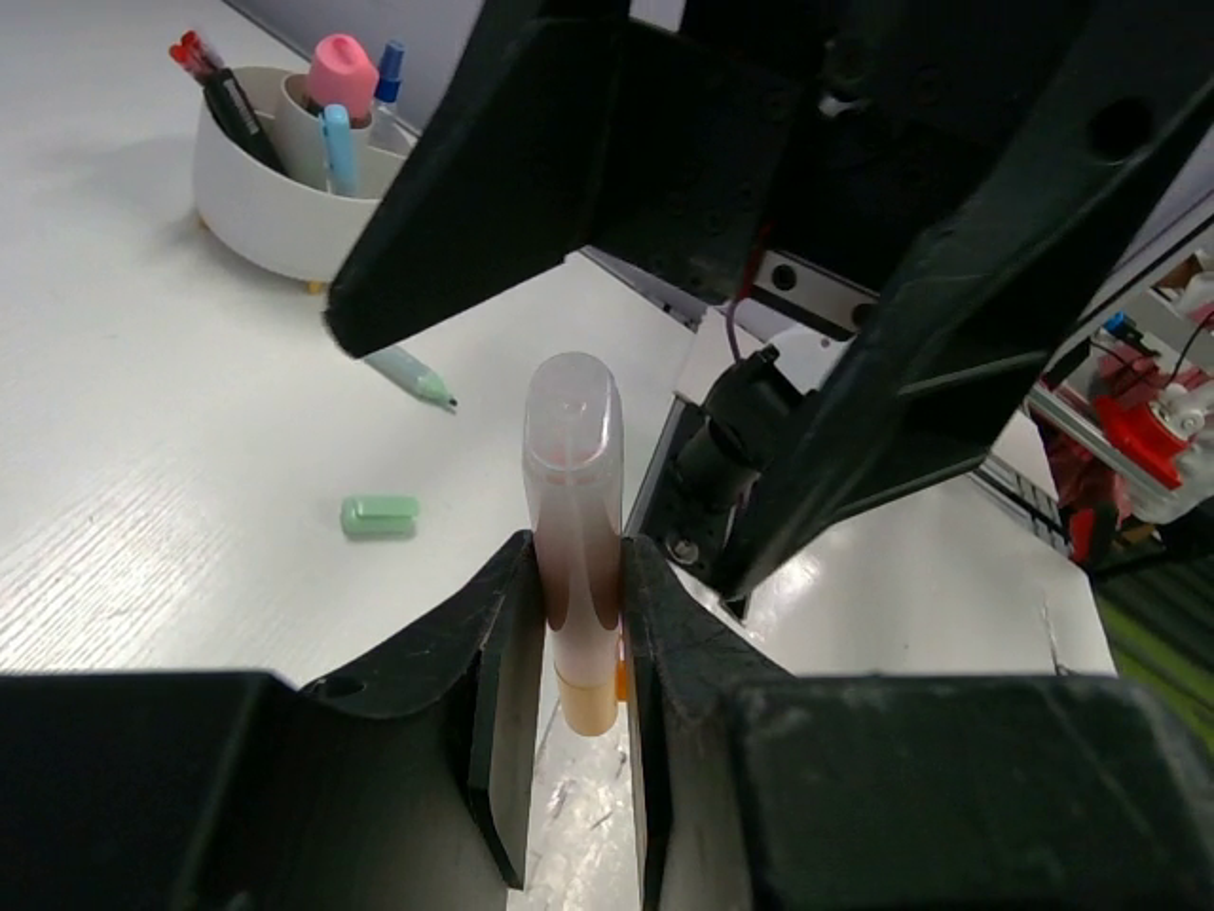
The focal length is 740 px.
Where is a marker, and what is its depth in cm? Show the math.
Location: (575, 515)
Edge pixels: (535, 543), (619, 543)
Apparent span = 619 - 535 = 84 px
Actual span ~ 1.4 cm
Depth = focal length * actual span / apparent span = 740 * 1.4 / 84 = 12.3 cm
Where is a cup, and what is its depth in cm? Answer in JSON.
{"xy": [266, 188], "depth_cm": 48.1}
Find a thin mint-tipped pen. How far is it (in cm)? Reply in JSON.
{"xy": [416, 376], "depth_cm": 55.1}
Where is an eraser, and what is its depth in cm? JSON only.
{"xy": [380, 515], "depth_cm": 45.9}
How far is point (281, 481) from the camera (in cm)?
45.2
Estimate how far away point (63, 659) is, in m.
0.337
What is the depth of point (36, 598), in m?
0.346
